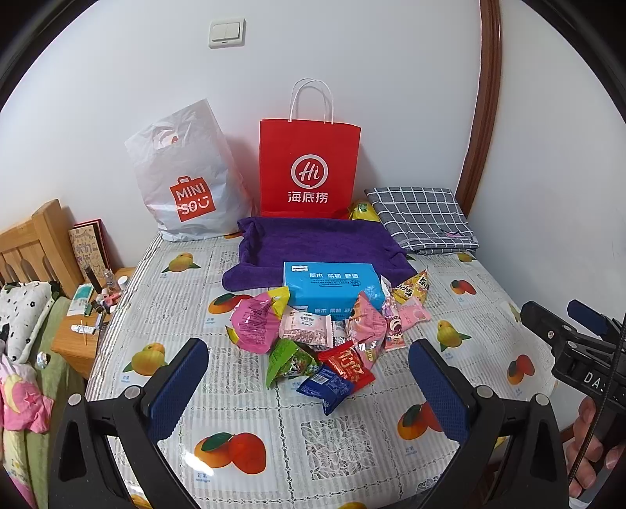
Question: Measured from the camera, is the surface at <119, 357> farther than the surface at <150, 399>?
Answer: yes

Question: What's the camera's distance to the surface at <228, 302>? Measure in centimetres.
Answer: 39.0 centimeters

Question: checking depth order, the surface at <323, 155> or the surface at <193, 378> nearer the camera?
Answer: the surface at <193, 378>

